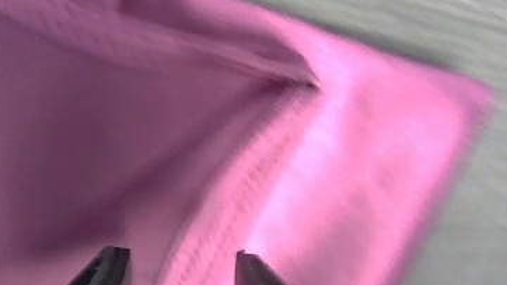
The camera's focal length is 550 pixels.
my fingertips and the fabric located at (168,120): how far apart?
My estimate: 3.9 cm.
